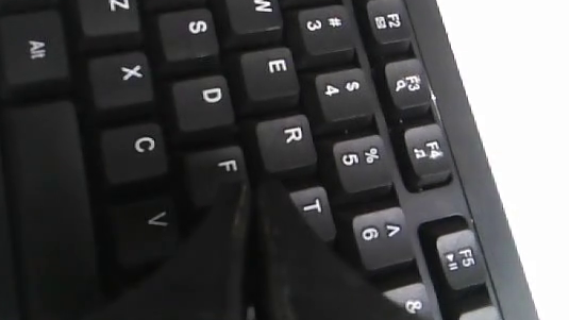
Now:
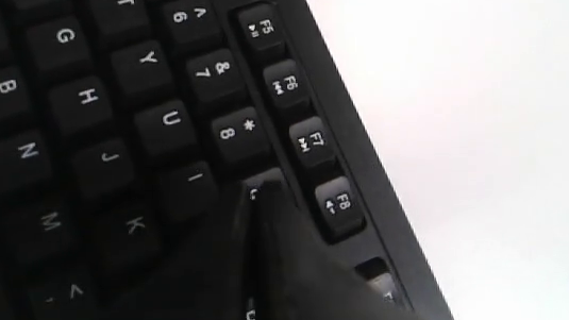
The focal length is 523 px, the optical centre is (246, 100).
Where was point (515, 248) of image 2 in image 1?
out of view
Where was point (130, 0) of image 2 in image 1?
[317, 205]
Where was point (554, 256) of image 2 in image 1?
out of view
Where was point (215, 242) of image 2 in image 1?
on the gripper
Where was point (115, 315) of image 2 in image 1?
on the gripper
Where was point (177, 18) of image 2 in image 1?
[367, 234]
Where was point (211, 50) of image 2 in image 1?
[399, 276]
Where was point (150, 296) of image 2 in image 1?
on the gripper
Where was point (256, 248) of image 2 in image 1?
on the gripper
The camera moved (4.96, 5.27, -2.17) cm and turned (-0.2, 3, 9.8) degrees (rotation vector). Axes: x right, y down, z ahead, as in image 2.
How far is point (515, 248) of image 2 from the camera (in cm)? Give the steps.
Same point in image 1: out of view, so can't triangulate
Depth by eye ~ 18.2 cm
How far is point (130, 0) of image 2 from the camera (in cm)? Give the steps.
Same point in image 1: (317, 205)
Lens distortion: small
Corrected for the turn = (317, 205) rotated by (0.2, -3, -9.8) degrees = (306, 191)
Shift in y = 191 - 0 = 191 px
Pixels from centre = 191 - 100 = 91 px
Depth = (focal length * move down - pixels from centre * move ahead) / shift = (523 * 5.27 - 91 * (-2.17)) / 191 = (2756.21 - (-197.47)) / 191 = 2953.68 / 191 = 15.5 cm
